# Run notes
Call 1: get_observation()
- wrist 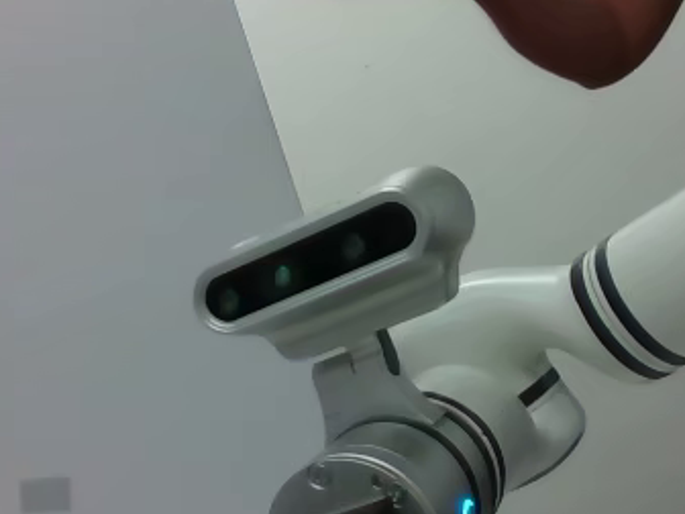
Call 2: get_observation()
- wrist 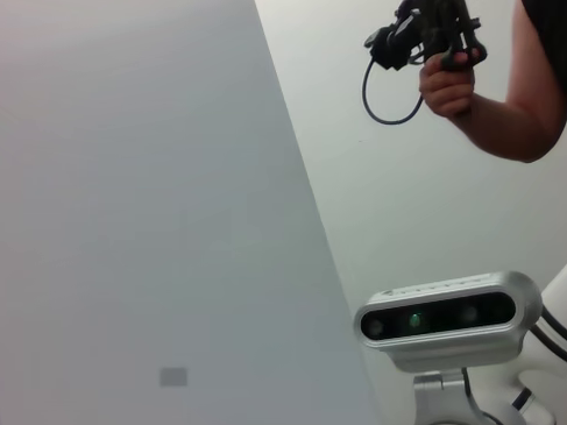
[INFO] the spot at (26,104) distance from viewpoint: 82 cm.
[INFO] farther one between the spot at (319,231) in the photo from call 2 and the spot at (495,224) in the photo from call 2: The spot at (495,224) in the photo from call 2.
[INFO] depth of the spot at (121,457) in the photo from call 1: 75 cm.
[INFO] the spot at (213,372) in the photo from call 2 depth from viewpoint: 75 cm.
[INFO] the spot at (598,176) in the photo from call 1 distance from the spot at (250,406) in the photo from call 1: 147 cm.
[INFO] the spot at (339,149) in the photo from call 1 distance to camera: 209 cm.
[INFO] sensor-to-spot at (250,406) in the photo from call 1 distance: 76 cm.
